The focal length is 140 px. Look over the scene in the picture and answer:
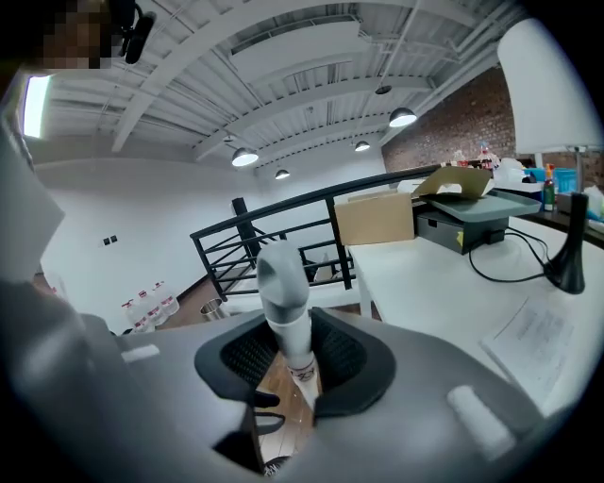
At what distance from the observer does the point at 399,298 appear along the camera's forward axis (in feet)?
0.620

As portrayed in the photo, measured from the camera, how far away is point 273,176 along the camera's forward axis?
5.992 meters

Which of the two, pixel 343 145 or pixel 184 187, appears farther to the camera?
pixel 343 145

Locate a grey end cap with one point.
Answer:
[283,303]

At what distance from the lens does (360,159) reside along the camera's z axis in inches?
207.95

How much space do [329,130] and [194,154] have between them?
3.772 meters

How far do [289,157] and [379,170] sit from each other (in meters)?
3.917

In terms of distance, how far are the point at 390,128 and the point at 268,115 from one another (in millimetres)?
4466

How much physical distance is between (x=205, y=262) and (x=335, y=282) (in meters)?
1.411

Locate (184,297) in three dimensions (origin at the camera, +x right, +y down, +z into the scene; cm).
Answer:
(-207.9, 111.0, 209.8)

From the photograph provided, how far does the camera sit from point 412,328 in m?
0.133

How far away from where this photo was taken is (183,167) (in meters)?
2.440

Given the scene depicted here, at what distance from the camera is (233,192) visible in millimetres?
4215

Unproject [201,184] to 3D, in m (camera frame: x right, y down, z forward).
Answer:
(-2.332, -1.276, 2.959)

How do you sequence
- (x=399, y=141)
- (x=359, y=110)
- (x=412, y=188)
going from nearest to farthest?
(x=412, y=188)
(x=359, y=110)
(x=399, y=141)

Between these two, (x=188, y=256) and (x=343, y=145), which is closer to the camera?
(x=188, y=256)

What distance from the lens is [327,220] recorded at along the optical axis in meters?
1.064

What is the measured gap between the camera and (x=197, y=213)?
9.171ft
